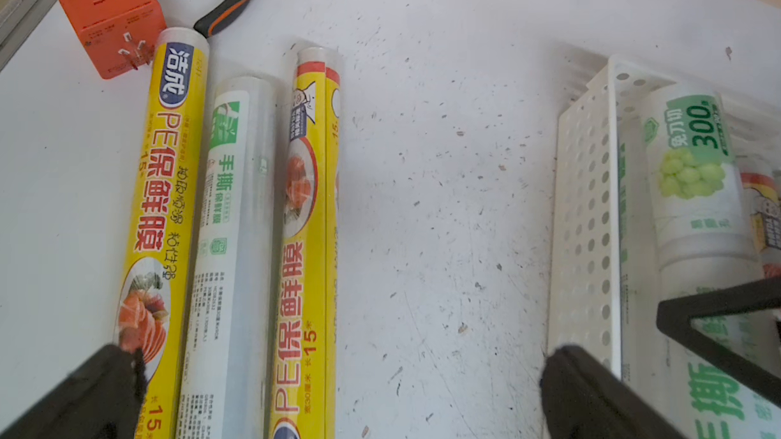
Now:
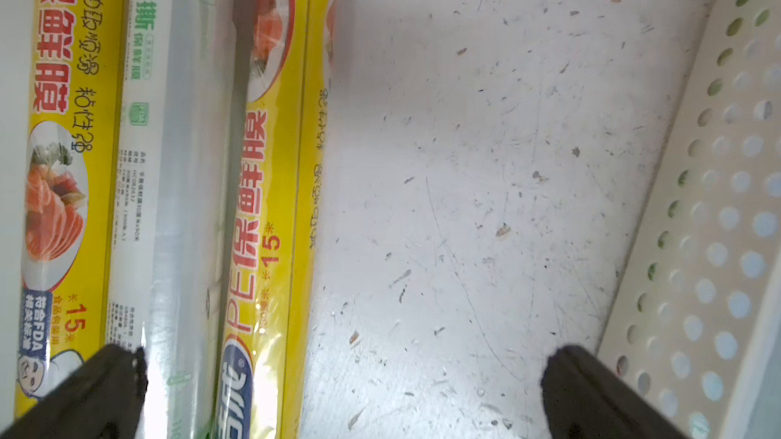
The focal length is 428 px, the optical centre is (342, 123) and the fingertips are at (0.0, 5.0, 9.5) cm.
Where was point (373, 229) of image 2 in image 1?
[371, 335]
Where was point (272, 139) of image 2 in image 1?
[306, 261]
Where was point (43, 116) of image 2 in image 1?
[143, 253]
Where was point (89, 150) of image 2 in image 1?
[173, 278]
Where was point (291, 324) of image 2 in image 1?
[327, 404]
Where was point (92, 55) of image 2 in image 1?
[180, 210]
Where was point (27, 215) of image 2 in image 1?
[121, 331]
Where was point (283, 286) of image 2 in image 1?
[320, 374]
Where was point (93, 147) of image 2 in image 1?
[176, 275]
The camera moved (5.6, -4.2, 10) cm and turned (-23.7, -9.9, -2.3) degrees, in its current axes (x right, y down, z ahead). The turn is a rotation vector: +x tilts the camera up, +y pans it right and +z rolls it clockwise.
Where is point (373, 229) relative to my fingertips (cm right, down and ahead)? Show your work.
Same point in image 1: (371, 335)
Lens distortion: small, but non-square pixels can throw off triangulation
Estimated depth ≈ 22.5 cm
Right of the camera ≈ 1.6 cm
Down from the camera ≈ 5.2 cm
From the fingertips = (right, down, depth) - fingertips = (1.6, 5.2, 22.5) - (0.0, 5.0, 9.5) = (1.6, 0.2, 13.0) cm
Would the fingertips close on that exact spot? no
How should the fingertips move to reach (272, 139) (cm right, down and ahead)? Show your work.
Same point in image 1: (306, 261)
Lens distortion: small
Without the rotation = (306, 261) rotated by (23.7, 9.9, 2.3) degrees = (379, 79)
Shift in x = 379 - 272 = 107 px
Pixels from centre = 379 - 342 = 37 px
Depth = (focal length * move right - pixels from centre * move ahead) / shift = (428 * 5.6 - 37 * 10) / 107 = (2396.8 - 370) / 107 = 2026.8 / 107 = 18.9 cm
Right of the camera = (x - centre x) * depth / focal length = (272 - 342) * 18.9 / 428 = -3.1 cm
Down from the camera = (y - centre y) * depth / focal length = (139 - 123) * 18.9 / 428 = 0.7 cm
From the fingertips = (right, down, depth) - fingertips = (-3.1, 0.7, 18.9) - (0.0, 5.0, 9.5) = (-3.1, -4.3, 9.4) cm
Would the fingertips close on that exact spot? no
